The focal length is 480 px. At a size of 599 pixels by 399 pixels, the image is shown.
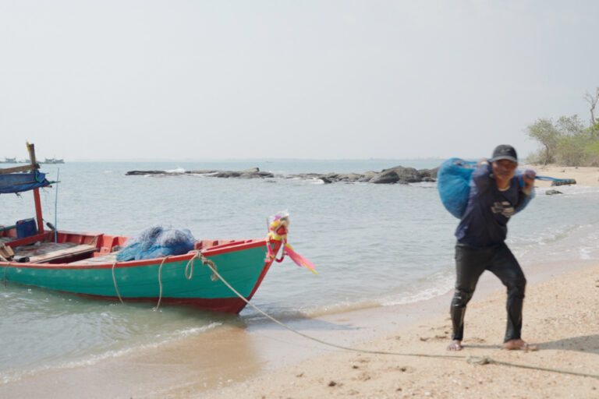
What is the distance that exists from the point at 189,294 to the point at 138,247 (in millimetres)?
1440

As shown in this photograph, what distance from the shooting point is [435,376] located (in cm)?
419

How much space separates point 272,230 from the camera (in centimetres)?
696

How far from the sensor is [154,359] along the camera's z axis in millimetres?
6184

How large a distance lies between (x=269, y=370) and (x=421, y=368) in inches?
73.7

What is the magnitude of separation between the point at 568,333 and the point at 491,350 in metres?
0.95

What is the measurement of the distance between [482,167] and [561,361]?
183 cm

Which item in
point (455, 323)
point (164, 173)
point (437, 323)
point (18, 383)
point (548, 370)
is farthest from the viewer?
point (164, 173)

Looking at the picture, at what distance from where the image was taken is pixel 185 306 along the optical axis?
826 centimetres

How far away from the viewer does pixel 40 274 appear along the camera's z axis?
9266 mm

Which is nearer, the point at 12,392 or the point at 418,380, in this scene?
the point at 418,380

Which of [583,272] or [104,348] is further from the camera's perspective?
[583,272]

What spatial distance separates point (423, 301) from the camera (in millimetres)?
8578

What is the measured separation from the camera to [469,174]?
14.7 feet

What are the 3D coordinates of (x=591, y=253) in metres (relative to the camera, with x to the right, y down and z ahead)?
(7.36, 1.37, 12.09)

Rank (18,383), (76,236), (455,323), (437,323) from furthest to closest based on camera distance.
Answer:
1. (76,236)
2. (437,323)
3. (18,383)
4. (455,323)

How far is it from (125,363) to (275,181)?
150ft

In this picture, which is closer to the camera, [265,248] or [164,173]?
[265,248]

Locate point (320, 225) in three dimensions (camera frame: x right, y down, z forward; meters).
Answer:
(0.84, 1.07, 19.59)

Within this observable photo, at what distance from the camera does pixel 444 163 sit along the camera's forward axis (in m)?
4.63

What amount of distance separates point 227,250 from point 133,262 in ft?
6.00

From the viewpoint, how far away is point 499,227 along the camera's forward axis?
4359 millimetres

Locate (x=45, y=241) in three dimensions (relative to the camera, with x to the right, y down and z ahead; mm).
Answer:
(-6198, 1038, 11711)
